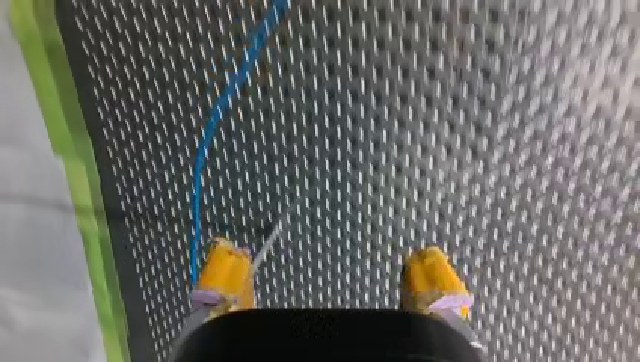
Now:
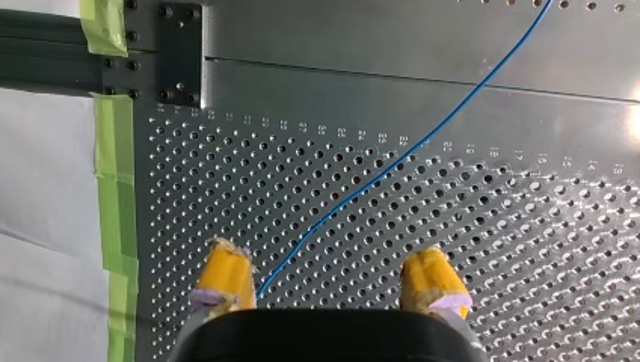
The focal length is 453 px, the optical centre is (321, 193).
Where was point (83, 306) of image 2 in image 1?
[48, 208]
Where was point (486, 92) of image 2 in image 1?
out of view
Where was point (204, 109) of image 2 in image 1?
out of view
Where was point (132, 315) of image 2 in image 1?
[100, 210]
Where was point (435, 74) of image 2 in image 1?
out of view
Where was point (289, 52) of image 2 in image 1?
out of view
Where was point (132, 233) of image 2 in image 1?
[77, 111]
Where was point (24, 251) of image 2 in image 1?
out of view
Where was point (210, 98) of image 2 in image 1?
out of view
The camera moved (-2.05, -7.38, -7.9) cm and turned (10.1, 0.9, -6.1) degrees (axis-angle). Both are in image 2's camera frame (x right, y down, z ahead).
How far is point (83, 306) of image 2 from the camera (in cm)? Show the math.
Same point in image 1: (48, 208)
Lens distortion: small
With the camera's turn undone = (48, 208) rotated by (-10.1, -0.9, 6.1) degrees = (29, 259)
Shift in x = 29 - 83 = -54 px
Pixels from centre = 29 - 321 = -292 px
Depth = (focal length · move right - pixels from centre · move ahead) / shift = (453 · (-2.05) - (-292) · (-7.9)) / (-54) = (-928.65 - 2306.8) / (-54) = -3235.45 / (-54) = 59.9 cm
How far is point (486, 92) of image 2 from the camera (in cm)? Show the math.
Same point in image 1: out of view, so can't triangulate
Depth by eye ≈ 39.3 cm
